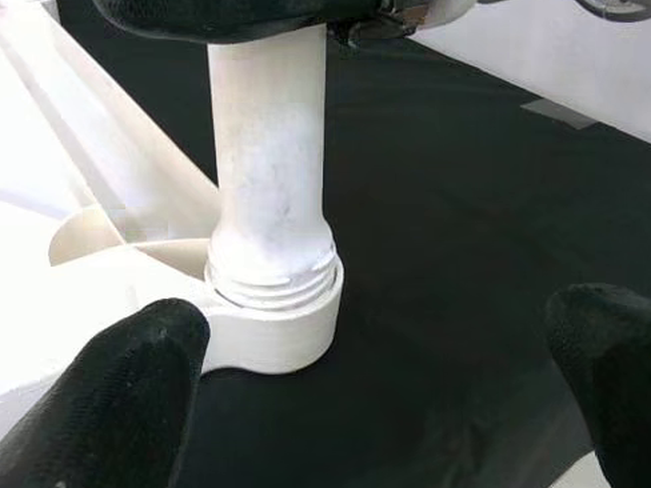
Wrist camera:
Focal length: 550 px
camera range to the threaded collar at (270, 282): 0.209 metres.
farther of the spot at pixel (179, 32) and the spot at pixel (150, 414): The spot at pixel (179, 32).
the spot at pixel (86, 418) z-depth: 0.065 metres.
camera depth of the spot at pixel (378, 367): 0.239 metres.
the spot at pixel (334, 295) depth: 0.228 metres.
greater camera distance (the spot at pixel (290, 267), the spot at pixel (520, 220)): The spot at pixel (520, 220).
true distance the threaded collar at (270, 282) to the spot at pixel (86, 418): 0.145 metres.
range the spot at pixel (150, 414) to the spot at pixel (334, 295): 0.156 metres.
